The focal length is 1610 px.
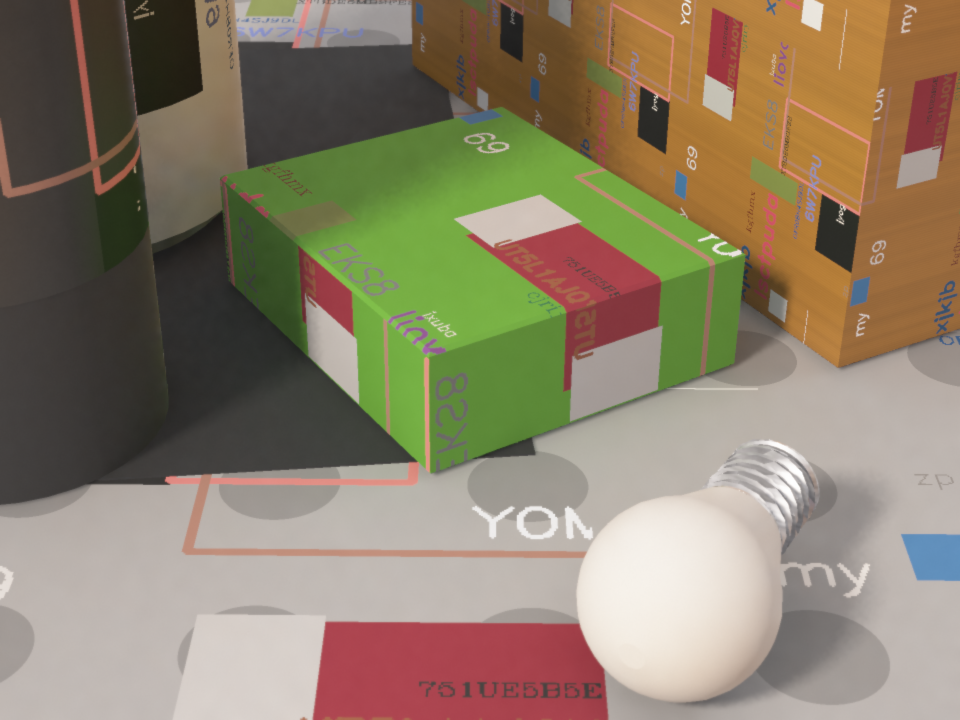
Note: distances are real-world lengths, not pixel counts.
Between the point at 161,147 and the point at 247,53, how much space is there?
5.29 inches

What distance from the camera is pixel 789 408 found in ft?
1.045

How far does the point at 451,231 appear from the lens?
1.061 ft

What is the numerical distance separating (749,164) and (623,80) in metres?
0.048

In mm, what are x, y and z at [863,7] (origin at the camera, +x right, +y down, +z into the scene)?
(70, -65, 295)

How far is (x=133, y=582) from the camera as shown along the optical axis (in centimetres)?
27.2

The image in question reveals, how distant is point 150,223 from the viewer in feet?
1.182

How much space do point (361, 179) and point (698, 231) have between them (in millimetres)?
73

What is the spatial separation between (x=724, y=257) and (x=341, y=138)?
14.6cm

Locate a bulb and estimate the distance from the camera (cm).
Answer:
(697, 577), 23.0 cm

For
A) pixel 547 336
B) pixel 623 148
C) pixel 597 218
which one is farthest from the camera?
pixel 623 148

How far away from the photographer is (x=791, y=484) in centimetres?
26.2

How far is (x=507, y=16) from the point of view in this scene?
1.358 ft

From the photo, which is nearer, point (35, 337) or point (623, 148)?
point (35, 337)

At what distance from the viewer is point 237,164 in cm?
38.2

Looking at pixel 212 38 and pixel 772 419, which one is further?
pixel 212 38

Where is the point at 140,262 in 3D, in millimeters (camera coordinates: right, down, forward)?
(-61, -18, 291)

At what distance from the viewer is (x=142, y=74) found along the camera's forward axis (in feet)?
1.126
